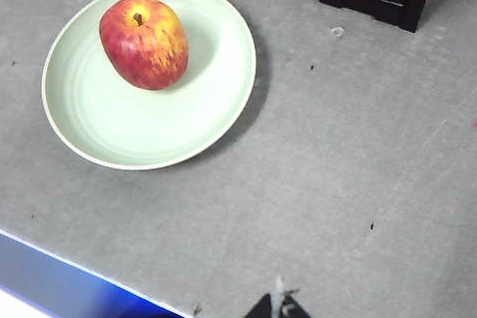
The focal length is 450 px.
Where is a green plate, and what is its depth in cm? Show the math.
Location: (123, 126)
Edge pixels: (43, 75), (253, 75)
Size in pixels = 253 − 43 = 210 px
Real size ≈ 19.5 cm
Distance from the camera = focal length × real size ÷ size in pixels = 450 × 19.5 ÷ 210 = 41.8 cm
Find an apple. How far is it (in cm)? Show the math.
Location: (143, 36)
Edge pixels: (110, 60), (180, 24)
Size in pixels = √((180 − 110)² + (60 − 24)²) = 79 px
Real size ≈ 6.7 cm
Distance from the camera = focal length × real size ÷ size in pixels = 450 × 6.7 ÷ 79 = 38.2 cm
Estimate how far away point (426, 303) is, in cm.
36.0
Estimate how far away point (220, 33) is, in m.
0.437
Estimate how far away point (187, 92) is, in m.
0.429
